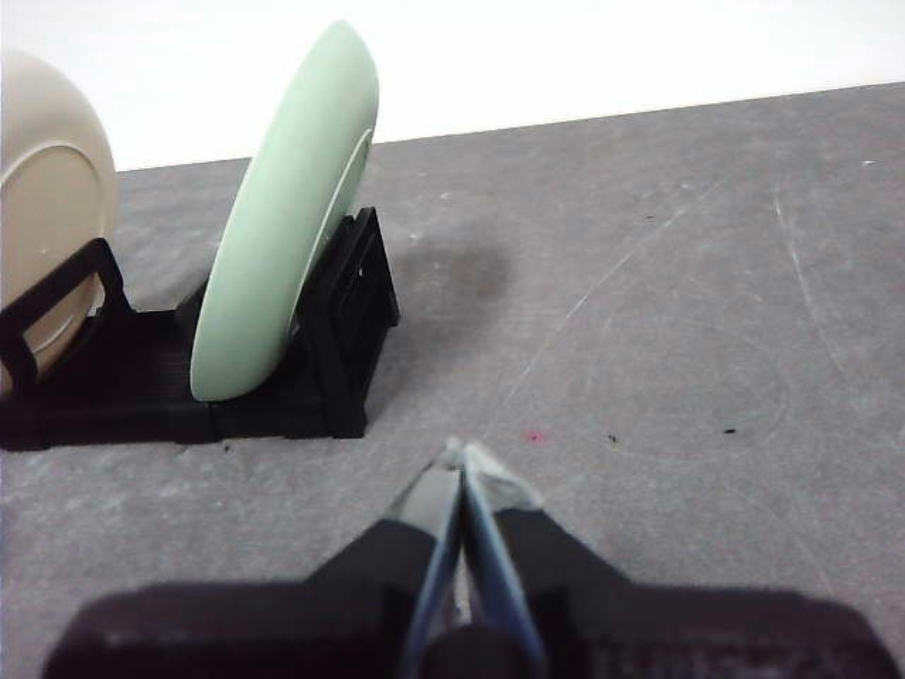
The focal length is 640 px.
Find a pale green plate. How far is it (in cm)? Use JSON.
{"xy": [303, 177], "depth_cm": 24.7}
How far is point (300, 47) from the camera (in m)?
0.710
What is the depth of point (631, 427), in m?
0.305
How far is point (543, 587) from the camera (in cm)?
7.7
